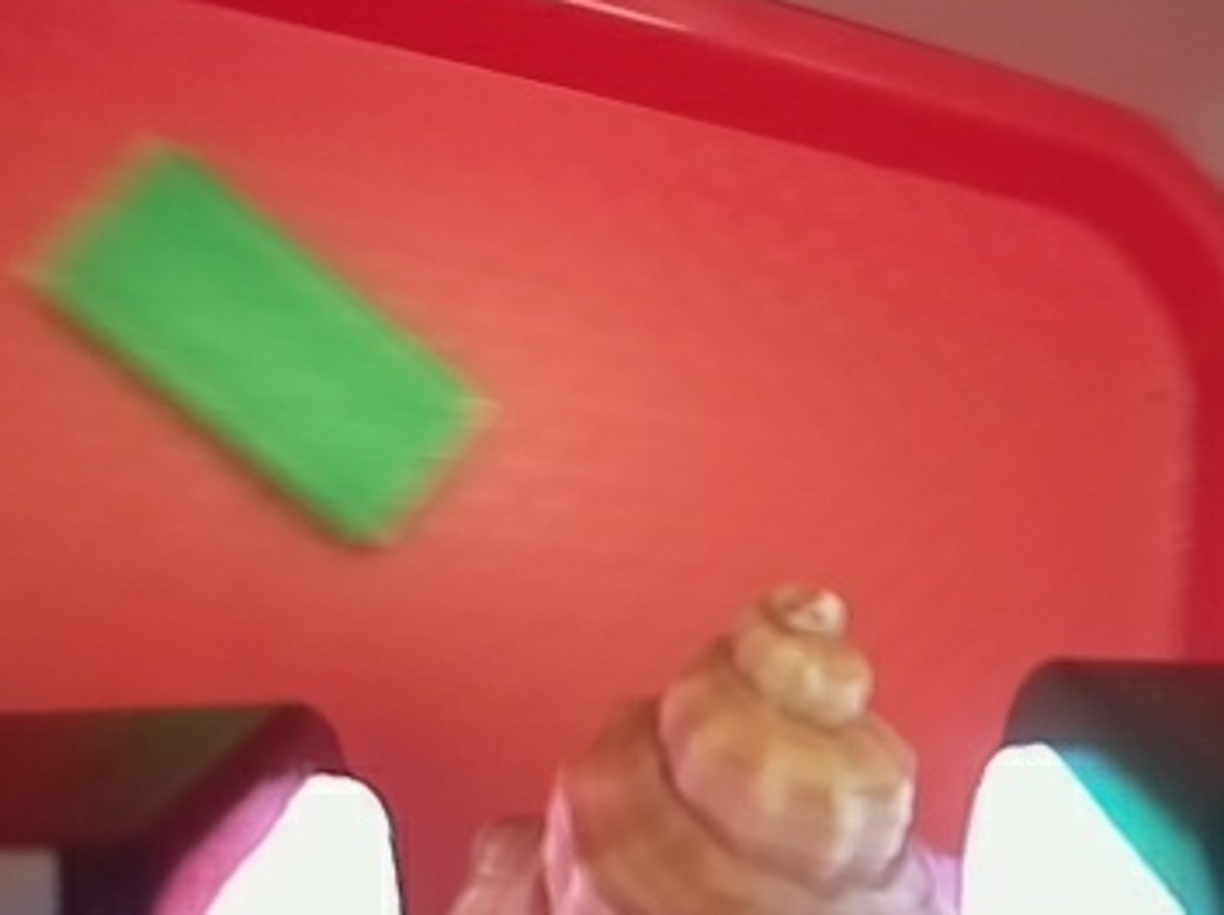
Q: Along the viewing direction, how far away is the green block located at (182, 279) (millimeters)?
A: Approximately 165 mm.
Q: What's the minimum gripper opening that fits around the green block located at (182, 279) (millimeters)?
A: Approximately 28 mm.
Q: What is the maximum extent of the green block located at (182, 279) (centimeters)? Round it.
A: Approximately 6 cm.
